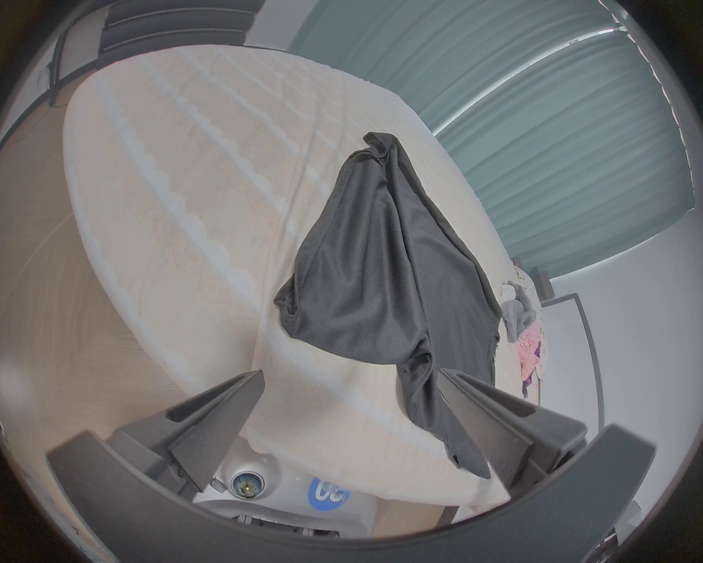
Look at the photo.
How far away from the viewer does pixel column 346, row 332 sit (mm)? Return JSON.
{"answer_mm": 157}
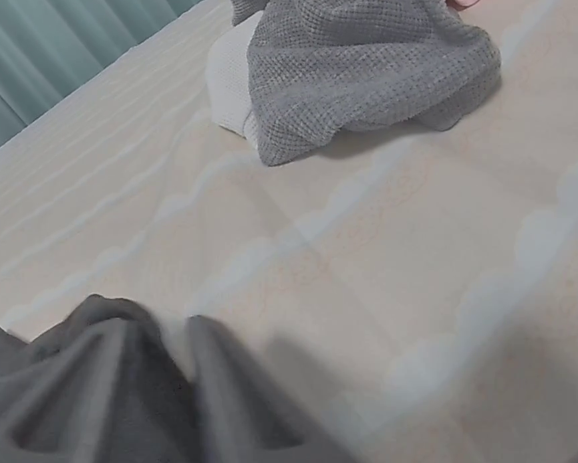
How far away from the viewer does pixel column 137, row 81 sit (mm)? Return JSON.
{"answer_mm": 492}
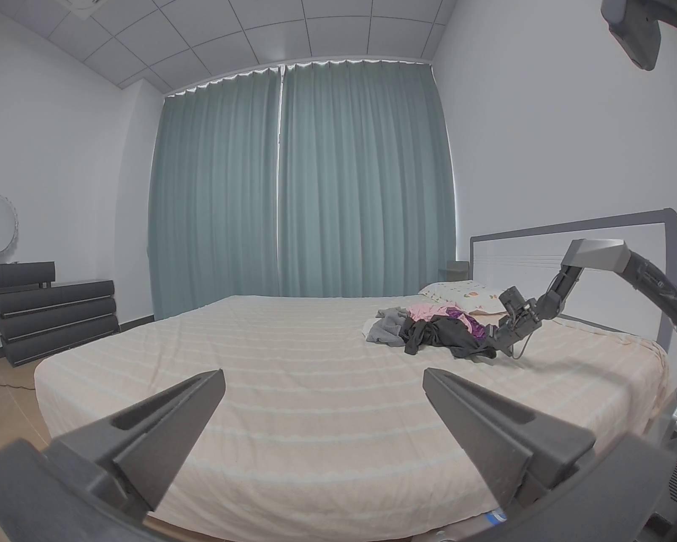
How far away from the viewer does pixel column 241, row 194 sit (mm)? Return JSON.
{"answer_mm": 1969}
